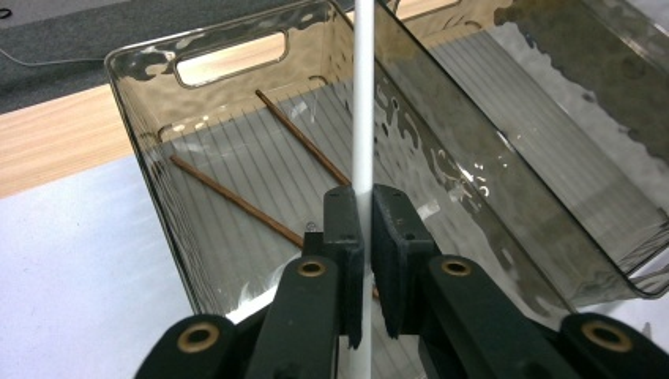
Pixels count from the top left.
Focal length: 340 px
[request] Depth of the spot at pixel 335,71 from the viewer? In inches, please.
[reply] roughly 11.1 inches
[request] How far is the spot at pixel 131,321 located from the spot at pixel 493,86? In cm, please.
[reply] roughly 34.6 centimeters
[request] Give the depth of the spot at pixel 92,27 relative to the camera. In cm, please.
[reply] roughly 113.1 centimeters
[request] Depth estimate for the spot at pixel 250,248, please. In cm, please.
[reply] roughly 23.2 centimeters
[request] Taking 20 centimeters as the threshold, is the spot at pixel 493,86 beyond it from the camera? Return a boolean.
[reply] true
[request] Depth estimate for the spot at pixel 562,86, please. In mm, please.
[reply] roughly 308 millimeters
